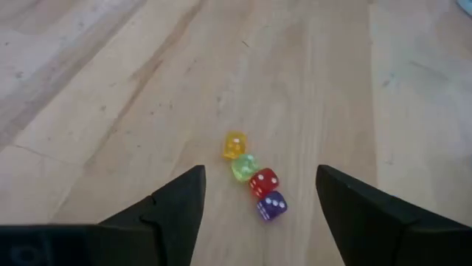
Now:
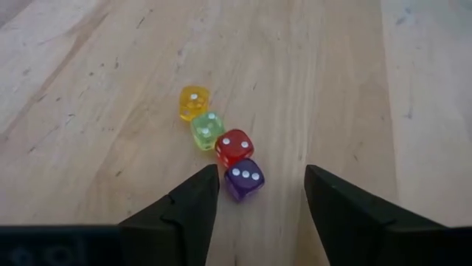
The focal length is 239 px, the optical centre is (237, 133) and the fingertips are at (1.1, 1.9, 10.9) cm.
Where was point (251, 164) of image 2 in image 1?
[277, 195]
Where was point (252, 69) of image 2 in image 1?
[275, 117]
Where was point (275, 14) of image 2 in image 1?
[292, 71]
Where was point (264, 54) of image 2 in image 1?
[283, 104]
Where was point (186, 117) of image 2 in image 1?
[229, 156]
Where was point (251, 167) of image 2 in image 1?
[277, 197]
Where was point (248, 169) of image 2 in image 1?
[276, 199]
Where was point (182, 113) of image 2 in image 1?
[226, 152]
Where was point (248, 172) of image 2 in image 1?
[277, 201]
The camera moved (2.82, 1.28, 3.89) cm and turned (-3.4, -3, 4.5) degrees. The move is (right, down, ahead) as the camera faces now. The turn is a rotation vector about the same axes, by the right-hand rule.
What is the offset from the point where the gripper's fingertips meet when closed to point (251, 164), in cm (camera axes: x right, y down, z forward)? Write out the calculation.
Match in image 1: (277, 195)
Lens distortion: small
Corrected for the turn = (277, 195) rotated by (3.4, 3, -4.5) degrees = (294, 177)
Disparity in x = 294 - 251 = 43 px
Pixels from centre = 294 - 237 = 57 px
Depth = (focal length * move right - pixels from centre * move ahead) / disparity = (239 * 2.82 - 57 * 3.89) / 43 = (673.98 - 221.73) / 43 = 452.25 / 43 = 10.5 cm
Right of the camera = (x - centre x) * depth / focal length = (251 - 237) * 10.5 / 239 = 0.6 cm
Down from the camera = (y - centre y) * depth / focal length = (164 - 133) * 10.5 / 239 = 1.4 cm
Offset = (right, down, depth) - fingertips = (0.6, 1.4, 10.5) - (1.1, 1.9, 10.9) = (-0.5, -0.5, -0.4) cm
Is that point where the fingertips would close? yes
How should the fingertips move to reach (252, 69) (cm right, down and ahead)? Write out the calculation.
Match in image 1: (275, 117)
Lens distortion: small
Corrected for the turn = (275, 117) rotated by (3.4, 3, -4.5) degrees = (286, 99)
Disparity in x = 286 - 252 = 34 px
Pixels from centre = 286 - 237 = 49 px
Depth = (focal length * move right - pixels from centre * move ahead) / disparity = (239 * 2.82 - 49 * 3.89) / 34 = (673.98 - 190.61) / 34 = 483.37 / 34 = 14.2 cm
Right of the camera = (x - centre x) * depth / focal length = (252 - 237) * 14.2 / 239 = 0.9 cm
Down from the camera = (y - centre y) * depth / focal length = (69 - 133) * 14.2 / 239 = -3.8 cm
Offset = (right, down, depth) - fingertips = (0.9, -3.8, 14.2) - (1.1, 1.9, 10.9) = (-0.2, -5.7, 3.3) cm
Is that point where the fingertips would close? no
